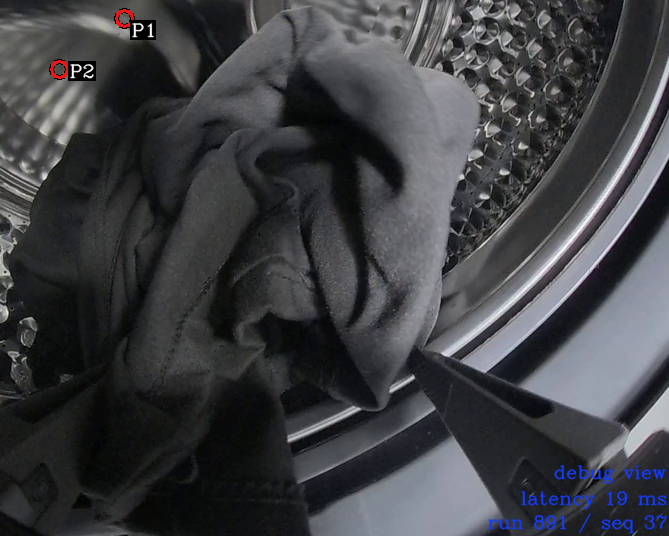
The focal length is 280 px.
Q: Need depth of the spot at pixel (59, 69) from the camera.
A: Roughly 0.092 meters.
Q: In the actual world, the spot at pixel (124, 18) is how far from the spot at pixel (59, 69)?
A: Roughly 0.060 meters.
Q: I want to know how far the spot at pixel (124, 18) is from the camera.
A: Roughly 0.091 meters.
